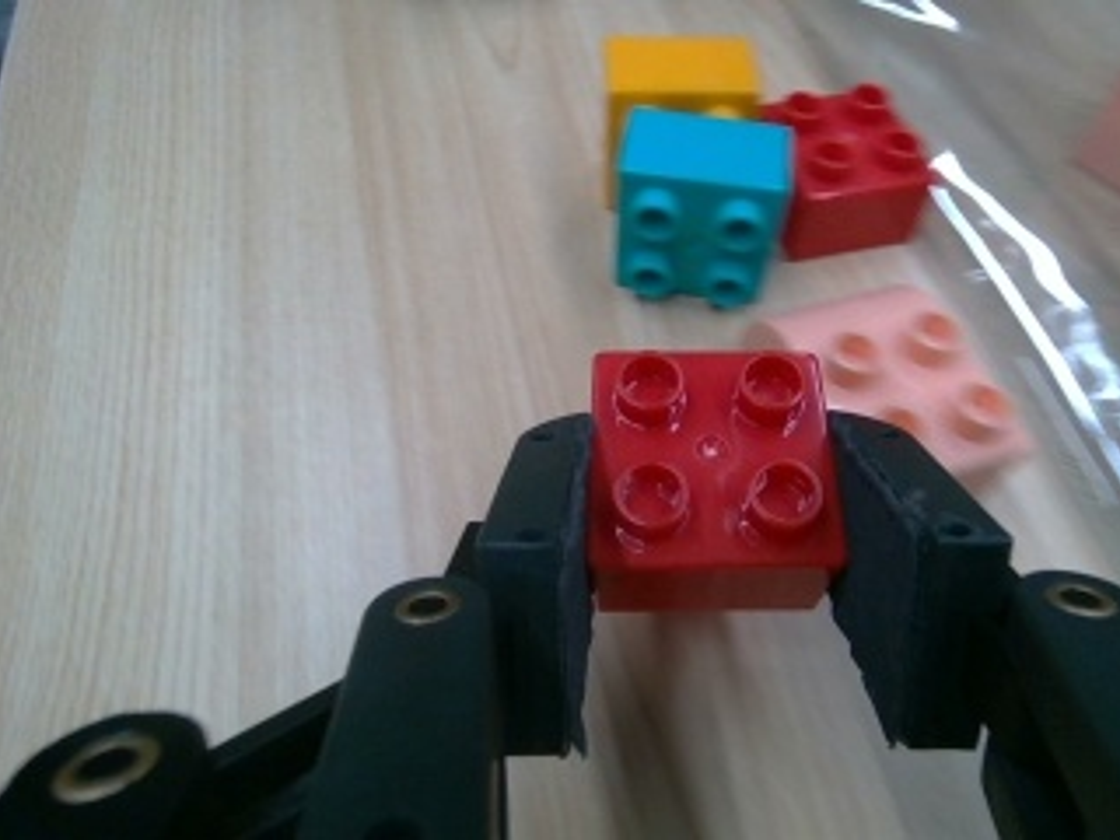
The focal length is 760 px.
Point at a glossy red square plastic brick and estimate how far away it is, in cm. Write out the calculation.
Location: (712, 481)
Edge pixels: (717, 351), (717, 607)
Span in pixels = 607 - 351 = 256 px
Real span ≈ 3.4 cm
Depth = focal length × real span / span in pixels = 760 × 3.4 / 256 = 10.1 cm
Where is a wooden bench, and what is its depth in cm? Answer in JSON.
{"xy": [218, 351], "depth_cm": 15.0}
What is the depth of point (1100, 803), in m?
0.05
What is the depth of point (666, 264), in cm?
15.3
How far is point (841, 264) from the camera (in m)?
0.17
